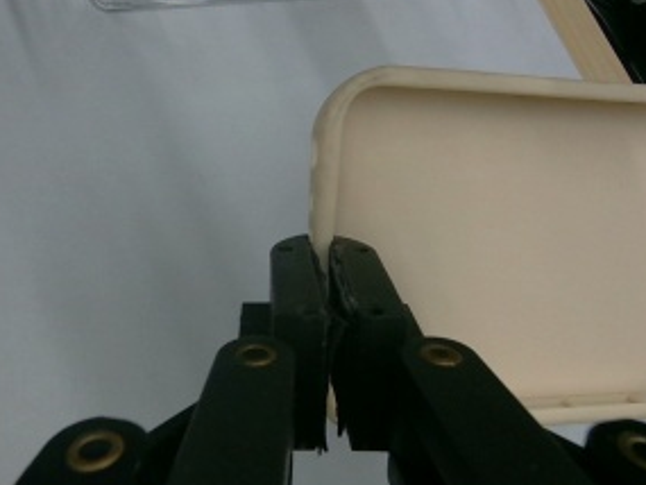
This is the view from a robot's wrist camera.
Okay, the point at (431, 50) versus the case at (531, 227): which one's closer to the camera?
the case at (531, 227)
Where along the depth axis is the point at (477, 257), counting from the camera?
approximately 0.101 metres
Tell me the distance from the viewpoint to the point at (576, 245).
approximately 0.107 metres
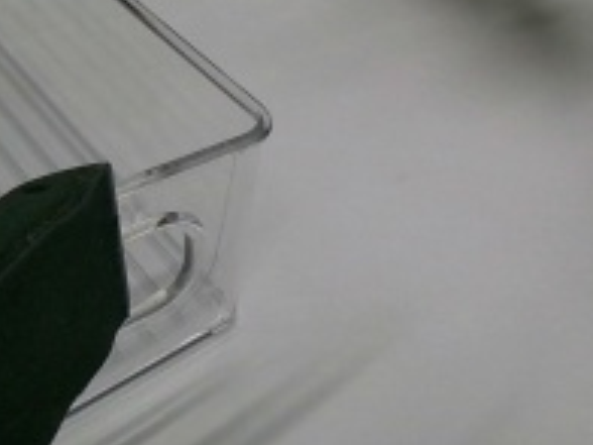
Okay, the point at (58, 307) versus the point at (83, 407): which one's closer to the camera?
the point at (58, 307)
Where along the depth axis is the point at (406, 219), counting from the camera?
approximately 0.247 metres
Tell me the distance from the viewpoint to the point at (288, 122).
approximately 0.281 metres
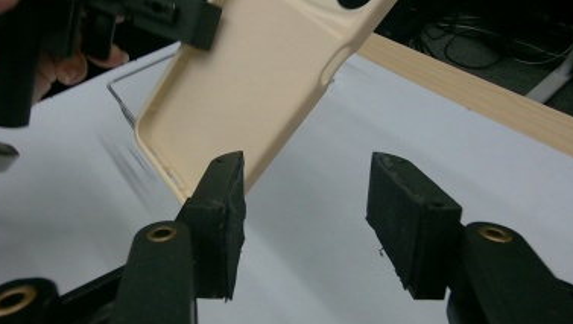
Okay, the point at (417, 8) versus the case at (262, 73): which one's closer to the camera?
the case at (262, 73)
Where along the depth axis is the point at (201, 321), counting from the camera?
approximately 0.251 metres
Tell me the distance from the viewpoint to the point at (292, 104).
approximately 0.144 metres
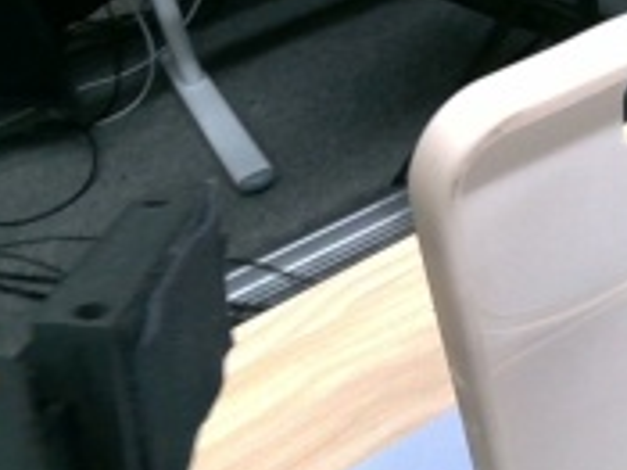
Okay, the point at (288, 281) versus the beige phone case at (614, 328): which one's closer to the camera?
the beige phone case at (614, 328)
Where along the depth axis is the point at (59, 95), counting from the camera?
approximately 1.482 metres
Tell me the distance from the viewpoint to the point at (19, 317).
approximately 1.262 metres
